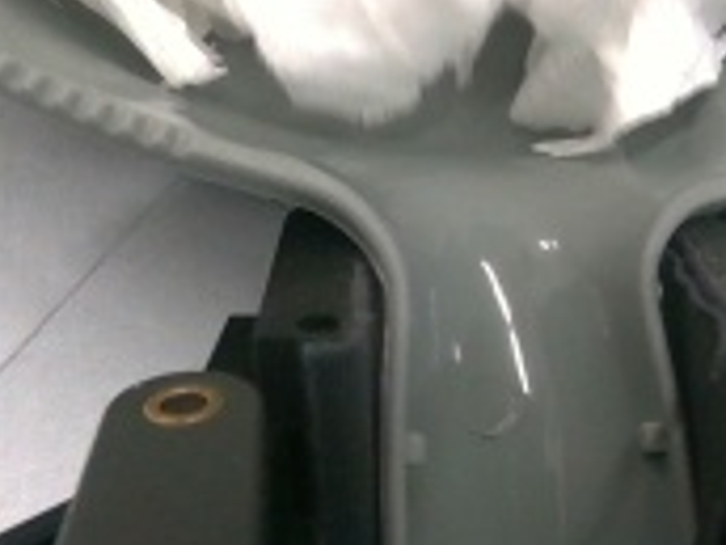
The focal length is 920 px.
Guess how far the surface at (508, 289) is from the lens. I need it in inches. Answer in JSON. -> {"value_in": 3.7}
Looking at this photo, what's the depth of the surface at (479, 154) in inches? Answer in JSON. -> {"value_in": 4.3}
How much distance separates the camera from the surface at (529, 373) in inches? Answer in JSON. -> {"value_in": 3.6}
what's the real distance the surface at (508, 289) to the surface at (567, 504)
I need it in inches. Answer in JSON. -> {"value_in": 0.9}
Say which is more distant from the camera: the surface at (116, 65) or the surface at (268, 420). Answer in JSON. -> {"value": "surface at (116, 65)"}
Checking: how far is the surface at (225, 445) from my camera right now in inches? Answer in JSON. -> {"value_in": 2.9}
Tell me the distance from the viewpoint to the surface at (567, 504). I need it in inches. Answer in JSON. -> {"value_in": 3.3}
